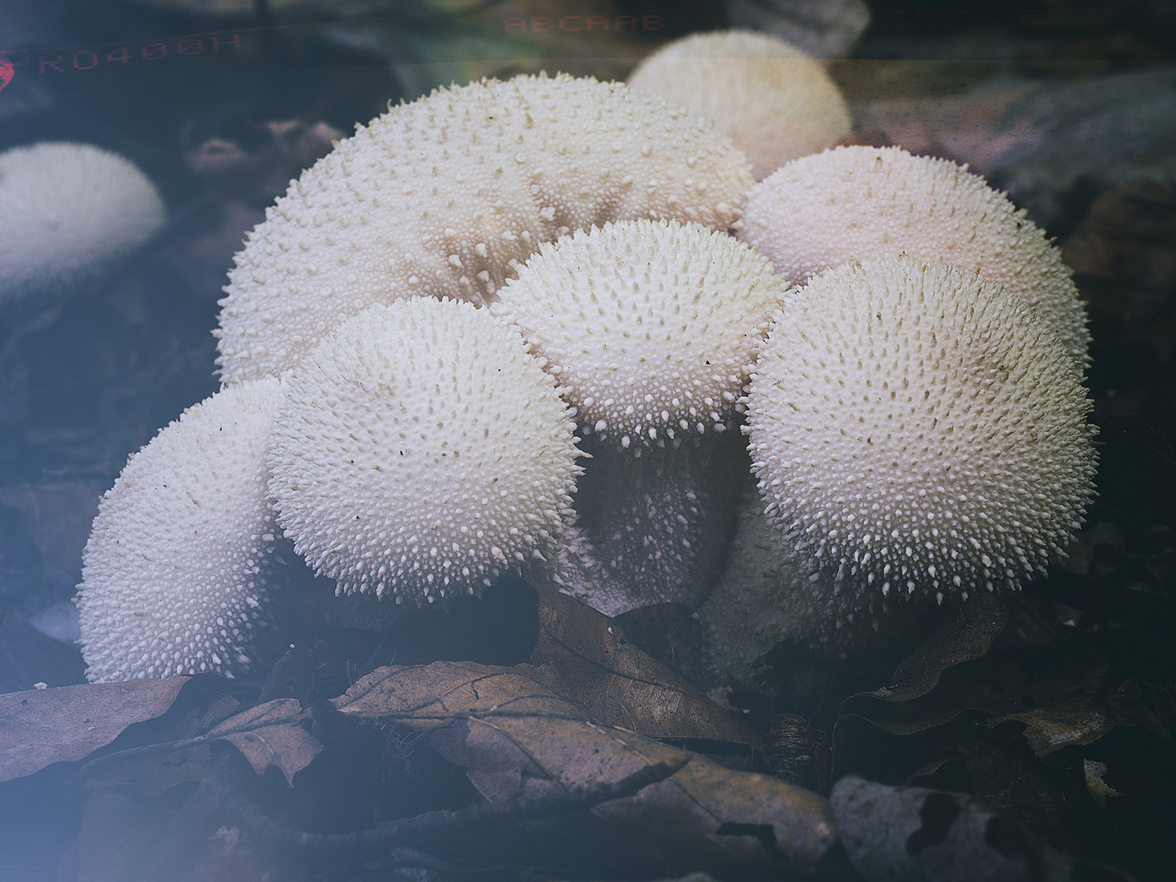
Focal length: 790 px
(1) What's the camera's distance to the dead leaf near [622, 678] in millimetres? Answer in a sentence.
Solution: It's 67 millimetres away.
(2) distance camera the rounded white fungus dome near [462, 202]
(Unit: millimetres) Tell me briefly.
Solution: Somewhere near 78 millimetres.
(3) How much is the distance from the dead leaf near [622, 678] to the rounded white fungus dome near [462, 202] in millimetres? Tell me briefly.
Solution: Roughly 47 millimetres in a straight line.
